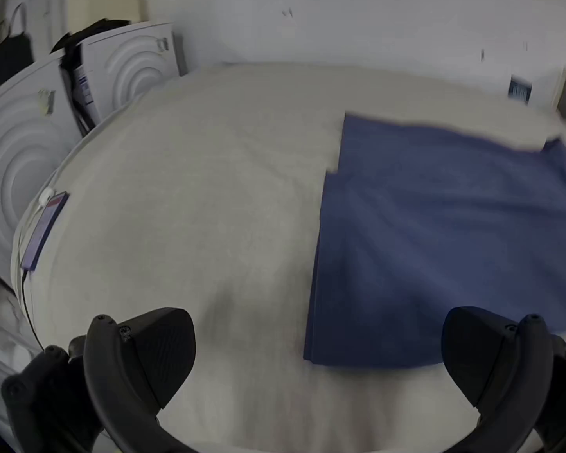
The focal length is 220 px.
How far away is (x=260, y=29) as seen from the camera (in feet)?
2.589

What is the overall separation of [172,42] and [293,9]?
63.1cm

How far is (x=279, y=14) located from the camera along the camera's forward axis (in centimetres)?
71.4

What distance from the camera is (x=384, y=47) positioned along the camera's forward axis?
703 mm

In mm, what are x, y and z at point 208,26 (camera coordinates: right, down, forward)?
(-457, -1029, 813)

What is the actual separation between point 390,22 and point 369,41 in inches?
5.72

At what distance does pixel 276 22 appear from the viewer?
750 millimetres

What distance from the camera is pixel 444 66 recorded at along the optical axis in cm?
65.6

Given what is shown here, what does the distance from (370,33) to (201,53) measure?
904 millimetres

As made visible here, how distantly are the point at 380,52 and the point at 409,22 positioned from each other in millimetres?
215

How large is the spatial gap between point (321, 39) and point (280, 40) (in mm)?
203

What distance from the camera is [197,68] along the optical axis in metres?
1.011

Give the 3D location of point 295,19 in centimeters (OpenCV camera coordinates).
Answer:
(1.2, -94.7, 71.9)

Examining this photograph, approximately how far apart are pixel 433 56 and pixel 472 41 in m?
0.235

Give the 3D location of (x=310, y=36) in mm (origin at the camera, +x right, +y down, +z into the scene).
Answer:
(92, -874, 768)

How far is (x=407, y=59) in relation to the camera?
27.81 inches

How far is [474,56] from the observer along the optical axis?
0.546 metres

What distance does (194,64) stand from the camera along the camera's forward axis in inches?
39.35
